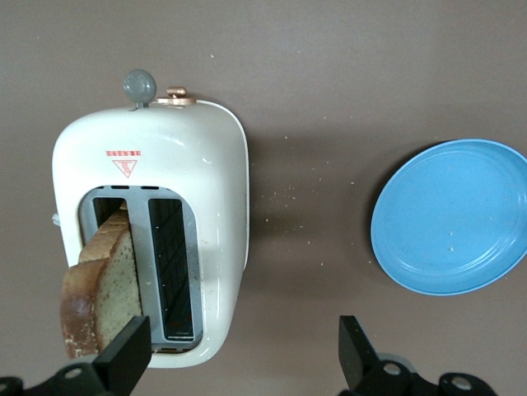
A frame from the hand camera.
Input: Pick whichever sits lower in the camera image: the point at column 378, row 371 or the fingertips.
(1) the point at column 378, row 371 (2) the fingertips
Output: (1) the point at column 378, row 371
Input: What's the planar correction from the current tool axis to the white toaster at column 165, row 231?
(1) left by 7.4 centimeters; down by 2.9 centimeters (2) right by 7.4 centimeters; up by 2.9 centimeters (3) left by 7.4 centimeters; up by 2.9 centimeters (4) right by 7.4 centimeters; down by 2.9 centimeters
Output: (3) left by 7.4 centimeters; up by 2.9 centimeters
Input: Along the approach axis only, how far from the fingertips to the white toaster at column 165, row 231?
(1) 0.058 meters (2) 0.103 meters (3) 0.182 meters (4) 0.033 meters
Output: (2) 0.103 meters
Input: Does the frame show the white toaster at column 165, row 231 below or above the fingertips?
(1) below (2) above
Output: (2) above
